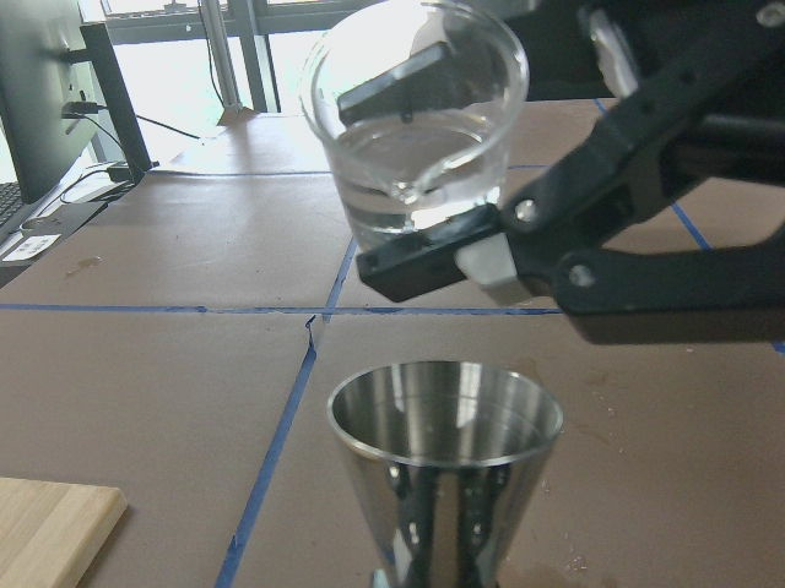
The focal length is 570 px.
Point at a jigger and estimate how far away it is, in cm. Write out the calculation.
Location: (450, 484)
Edge pixels: (350, 474), (539, 474)
Span in pixels = 539 - 350 = 189 px
Actual span ≈ 6.0 cm
Distance from the camera = focal length × actual span / span in pixels = 570 × 6.0 / 189 = 18.1 cm
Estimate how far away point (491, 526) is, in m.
0.18
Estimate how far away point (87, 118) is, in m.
1.02
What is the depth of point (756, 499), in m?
0.35
